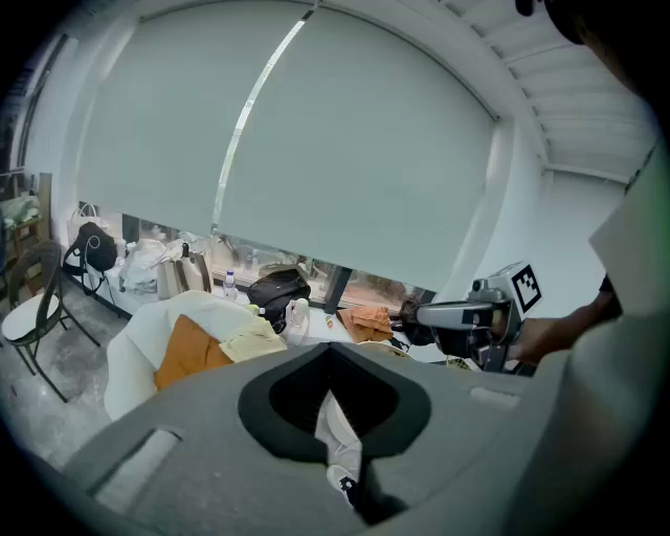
| farther item, pixel (424, 345) vs pixel (366, 144) | Pixel (424, 345) |
| depth at pixel (250, 309) | 0.772 meters |
| pixel (416, 176) depth value | 0.867 meters |
| pixel (259, 296) distance from viewpoint | 0.862 meters |
| estimated depth of pixel (367, 255) | 0.993 meters |
| pixel (307, 181) camera range | 0.777 meters |
| pixel (259, 296) → pixel (367, 255) length | 0.708 meters |
